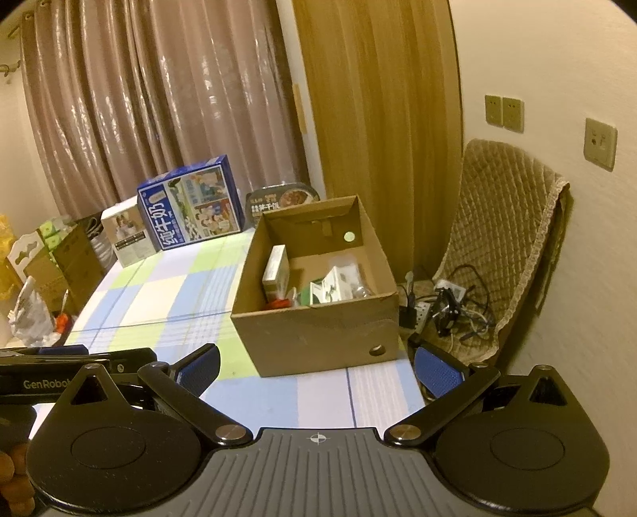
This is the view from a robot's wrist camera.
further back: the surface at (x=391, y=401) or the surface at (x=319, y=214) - The surface at (x=319, y=214)
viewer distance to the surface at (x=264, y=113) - 1.418 meters
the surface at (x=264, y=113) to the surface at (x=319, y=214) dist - 1.126 meters
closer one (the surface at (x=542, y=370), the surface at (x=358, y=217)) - The surface at (x=542, y=370)
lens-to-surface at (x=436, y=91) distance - 0.753 meters
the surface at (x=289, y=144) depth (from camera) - 1.534 meters
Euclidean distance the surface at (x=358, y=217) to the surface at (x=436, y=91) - 0.547 meters
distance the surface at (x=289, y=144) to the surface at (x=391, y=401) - 1.486 meters
